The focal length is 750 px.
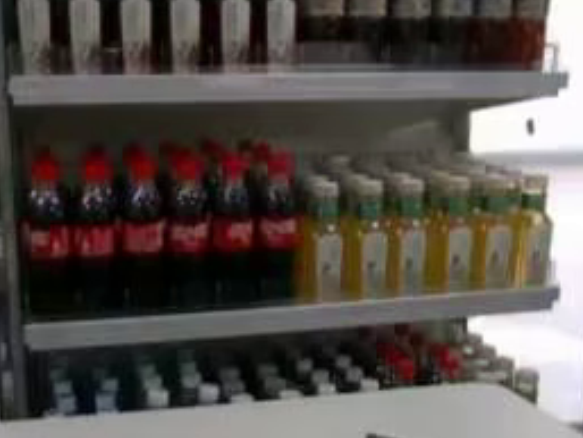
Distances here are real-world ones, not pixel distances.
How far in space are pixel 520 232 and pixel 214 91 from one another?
560mm

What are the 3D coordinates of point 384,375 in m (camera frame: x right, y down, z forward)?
(0.155, 0.267, 1.284)

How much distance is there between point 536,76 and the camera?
1270 mm

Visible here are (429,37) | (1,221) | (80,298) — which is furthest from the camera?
(429,37)

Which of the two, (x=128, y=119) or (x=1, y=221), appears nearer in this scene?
(x=1, y=221)

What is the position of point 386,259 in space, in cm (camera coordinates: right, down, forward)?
(14.9, 6.8, 123.2)

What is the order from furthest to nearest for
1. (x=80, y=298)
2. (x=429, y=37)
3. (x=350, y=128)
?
(x=350, y=128) > (x=429, y=37) > (x=80, y=298)

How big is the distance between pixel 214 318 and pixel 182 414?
1.756ft

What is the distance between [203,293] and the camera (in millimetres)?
1154

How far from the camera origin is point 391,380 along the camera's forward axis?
125.9 cm

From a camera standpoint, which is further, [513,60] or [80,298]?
[513,60]

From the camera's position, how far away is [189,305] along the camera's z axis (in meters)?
1.149

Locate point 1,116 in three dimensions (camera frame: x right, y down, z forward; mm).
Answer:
(-392, -138, 993)

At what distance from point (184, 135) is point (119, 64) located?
34.4 cm

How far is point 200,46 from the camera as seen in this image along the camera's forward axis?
1156 mm

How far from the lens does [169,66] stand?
114.5cm

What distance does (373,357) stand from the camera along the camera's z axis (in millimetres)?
1362

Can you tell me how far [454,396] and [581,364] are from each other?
5.012 ft

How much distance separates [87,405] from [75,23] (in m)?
0.592

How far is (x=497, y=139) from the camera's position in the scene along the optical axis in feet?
5.545

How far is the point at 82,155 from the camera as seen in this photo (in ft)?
4.517

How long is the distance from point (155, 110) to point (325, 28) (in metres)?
0.384

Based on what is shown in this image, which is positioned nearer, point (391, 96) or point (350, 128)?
point (391, 96)
